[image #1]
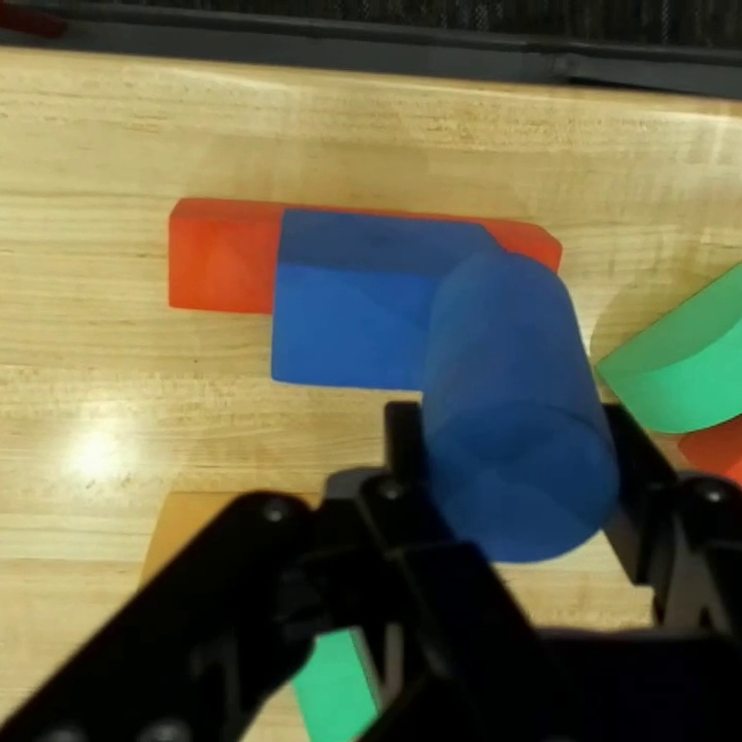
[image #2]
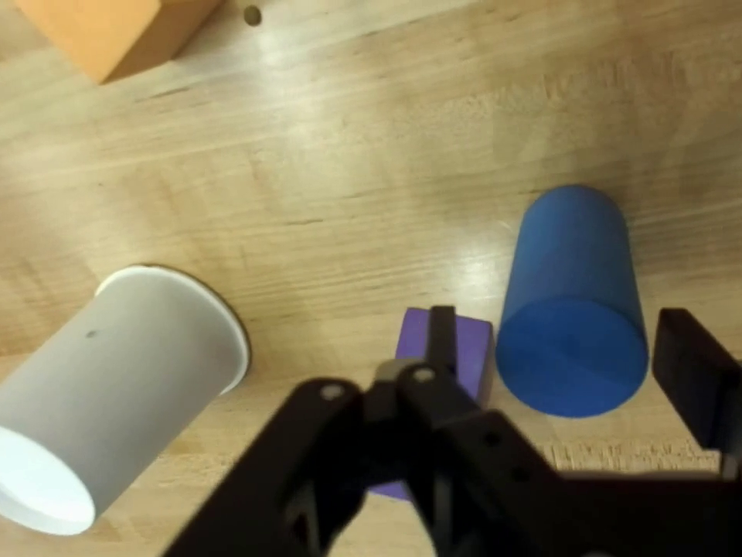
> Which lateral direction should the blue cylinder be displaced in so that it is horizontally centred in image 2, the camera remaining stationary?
left
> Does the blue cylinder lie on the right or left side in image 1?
right
